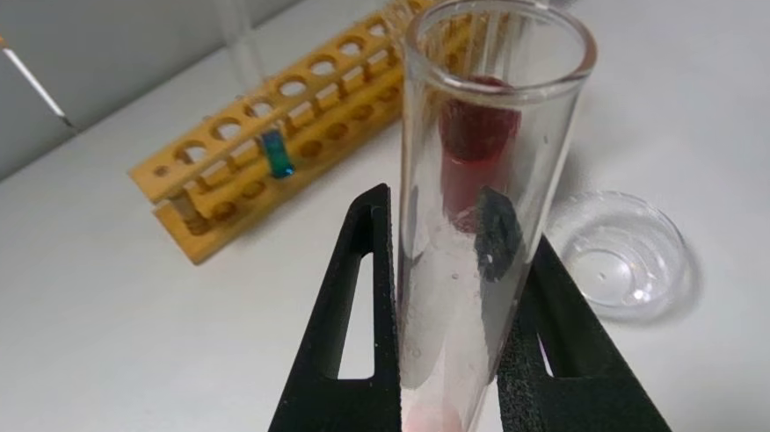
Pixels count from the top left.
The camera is 0.371m above the table.
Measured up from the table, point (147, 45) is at 0.042m.
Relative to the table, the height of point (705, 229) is 0.000m.
